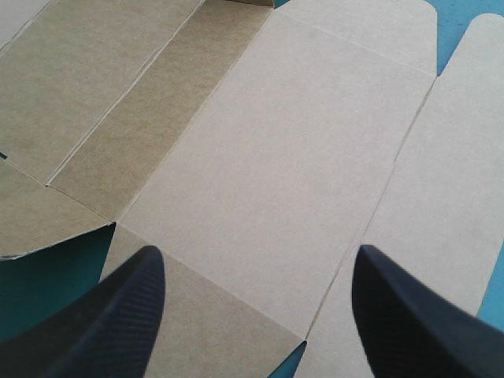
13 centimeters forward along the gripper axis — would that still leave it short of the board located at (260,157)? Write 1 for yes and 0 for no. 1
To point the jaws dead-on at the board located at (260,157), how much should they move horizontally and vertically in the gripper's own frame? right 0.6 centimeters, then down 4.4 centimeters
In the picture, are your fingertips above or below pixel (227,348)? above
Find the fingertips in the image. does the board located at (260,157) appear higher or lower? higher
